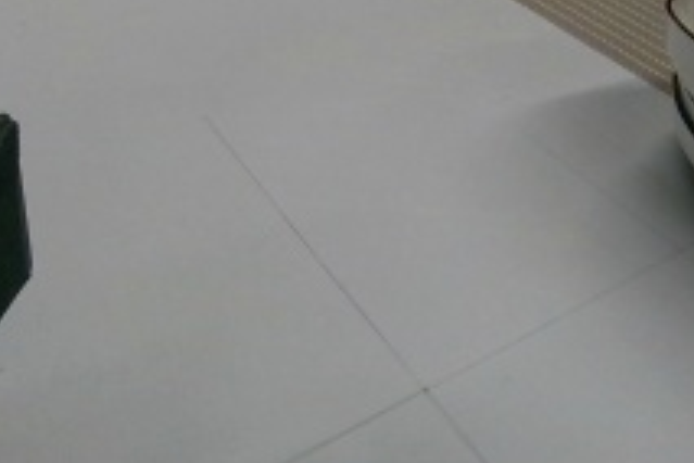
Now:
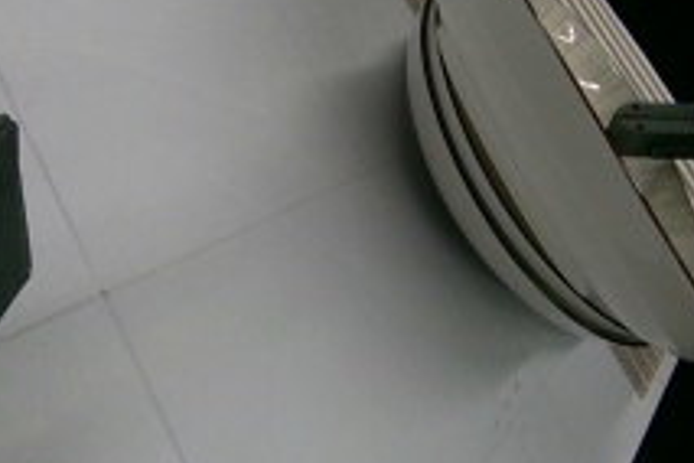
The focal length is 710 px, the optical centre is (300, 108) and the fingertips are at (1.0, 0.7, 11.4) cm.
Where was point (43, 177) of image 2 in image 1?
[353, 307]
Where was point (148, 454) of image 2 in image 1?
out of view
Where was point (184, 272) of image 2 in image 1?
[500, 365]
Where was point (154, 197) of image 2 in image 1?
[455, 307]
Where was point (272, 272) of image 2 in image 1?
[596, 356]
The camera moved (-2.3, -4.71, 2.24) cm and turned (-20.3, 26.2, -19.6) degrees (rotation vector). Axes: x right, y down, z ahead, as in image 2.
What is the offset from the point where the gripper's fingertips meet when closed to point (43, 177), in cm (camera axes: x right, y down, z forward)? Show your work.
Same point in image 1: (353, 307)
Lens distortion: small
Corrected for the turn = (353, 307) rotated by (20.3, -26.2, 19.6) degrees = (-10, 4)
Disparity in y = 4 - 177 = -173 px
Pixels from centre = 4 - 108 = -104 px
Depth = (focal length * move down - pixels from centre * move ahead) / disparity = (710 * (-4.71) - (-104) * 2.24) / (-173) = (-3344.1 - (-232.96)) / (-173) = -3111.14 / (-173) = 18.0 cm
Right of the camera = (x - centre x) * depth / focal length = (43 - 300) * 18.0 / 710 = -6.5 cm
Down from the camera = (y - centre y) * depth / focal length = (177 - 108) * 18.0 / 710 = 1.7 cm
From the fingertips = (right, down, depth) - fingertips = (-6.5, 1.7, 18.0) - (1.0, 0.7, 11.4) = (-7.5, 1.0, 6.6) cm
Between the fingers? no
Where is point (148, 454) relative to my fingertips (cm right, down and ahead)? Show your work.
Same point in image 1: out of view, so can't triangulate
Depth by eye: about 16.0 cm
Right of the camera = (x - centre x) * depth / focal length = (148 - 300) * 16.0 / 710 = -3.4 cm
Down from the camera = (y - centre y) * depth / focal length = (454 - 108) * 16.0 / 710 = 7.8 cm
From the fingertips = (right, down, depth) - fingertips = (-3.4, 7.8, 16.0) - (1.0, 0.7, 11.4) = (-4.4, 7.1, 4.6) cm
Between the fingers? no
